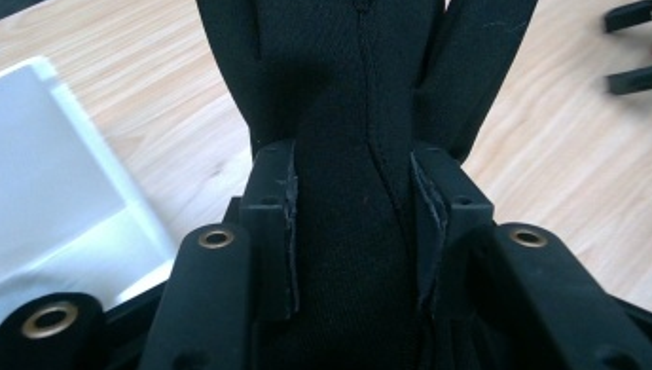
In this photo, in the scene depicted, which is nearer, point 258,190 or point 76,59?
point 258,190

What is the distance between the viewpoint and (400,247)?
9.9 centimetres

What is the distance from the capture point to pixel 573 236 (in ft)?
1.066

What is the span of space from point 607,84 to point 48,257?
0.497 meters

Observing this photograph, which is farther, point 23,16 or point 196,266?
point 23,16

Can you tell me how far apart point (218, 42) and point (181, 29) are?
1.017ft

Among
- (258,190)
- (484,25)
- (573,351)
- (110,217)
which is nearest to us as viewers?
(573,351)

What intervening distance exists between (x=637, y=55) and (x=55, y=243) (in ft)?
1.820

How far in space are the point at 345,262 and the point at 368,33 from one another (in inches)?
2.24

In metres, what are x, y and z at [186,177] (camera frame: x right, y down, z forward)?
(-0.107, -0.006, 0.313)

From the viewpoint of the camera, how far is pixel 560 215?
33.2 cm

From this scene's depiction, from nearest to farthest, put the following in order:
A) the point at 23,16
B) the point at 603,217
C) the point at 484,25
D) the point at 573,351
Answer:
the point at 573,351 → the point at 484,25 → the point at 603,217 → the point at 23,16

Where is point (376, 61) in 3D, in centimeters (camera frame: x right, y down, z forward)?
(1.3, -3.1, 10.3)

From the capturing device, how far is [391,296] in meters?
0.098

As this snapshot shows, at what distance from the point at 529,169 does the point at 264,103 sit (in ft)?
1.005

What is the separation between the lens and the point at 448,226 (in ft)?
0.266

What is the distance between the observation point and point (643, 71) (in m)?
0.360

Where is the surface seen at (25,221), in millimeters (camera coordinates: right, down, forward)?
(-176, 21, 236)

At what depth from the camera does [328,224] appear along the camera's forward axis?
0.100 metres

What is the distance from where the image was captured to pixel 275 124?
11.1 centimetres

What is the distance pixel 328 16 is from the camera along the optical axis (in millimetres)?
102

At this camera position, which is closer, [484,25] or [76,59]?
[484,25]

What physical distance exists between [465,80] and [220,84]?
0.931ft
